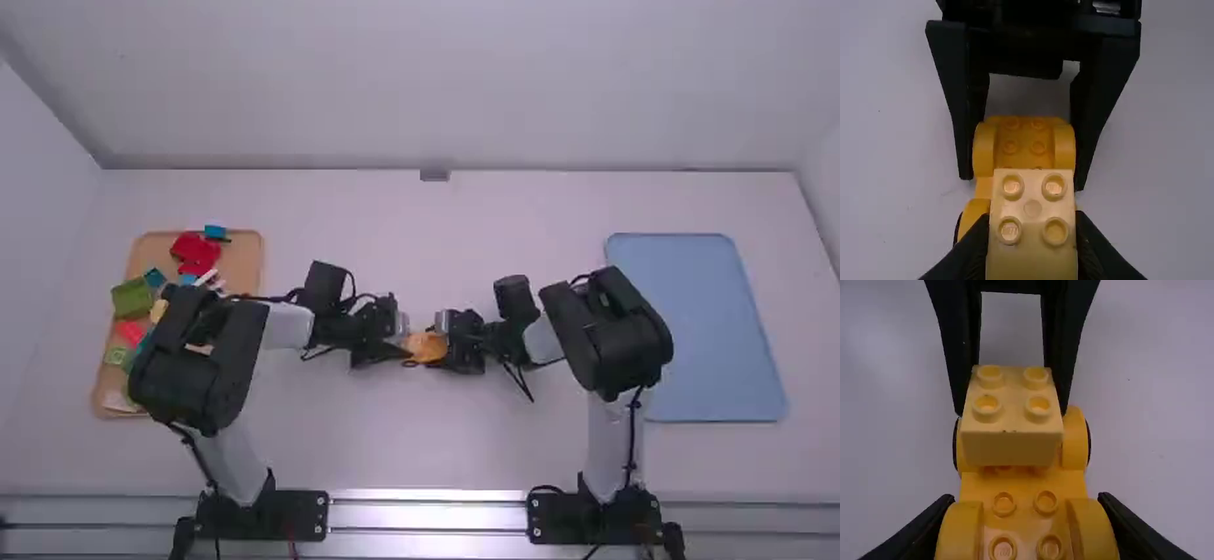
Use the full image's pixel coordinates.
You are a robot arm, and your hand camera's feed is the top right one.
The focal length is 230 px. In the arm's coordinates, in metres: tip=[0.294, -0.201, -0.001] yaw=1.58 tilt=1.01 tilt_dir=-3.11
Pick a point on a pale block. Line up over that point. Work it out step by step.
Pale block: pixel (1032, 204)
Spot straight below the gripper: (1032, 225)
Offset right in the image ~ 0.000 m
Offset up in the image ~ 0.004 m
Image right, in the arm's axes = (cos(yaw), sin(yaw)) = (cos(1.58), sin(1.58)) = (-0.009, 1.000)
Image up, in the arm's axes = (-sin(yaw), cos(yaw)) = (-1.000, -0.009)
Move = offset right * image right + offset up * image up = 0.000 * (-0.009, 1.000) + 0.004 * (-1.000, -0.009) = (-0.004, 0.000) m
New position = tip + move = (0.294, -0.201) + (-0.004, 0.000) = (0.290, -0.201) m
Length of the move = sqrt((-0.004)**2 + 0.000**2) = 0.004 m
Lined up already (within 0.02 m)? 0.004 < 0.02, so yes
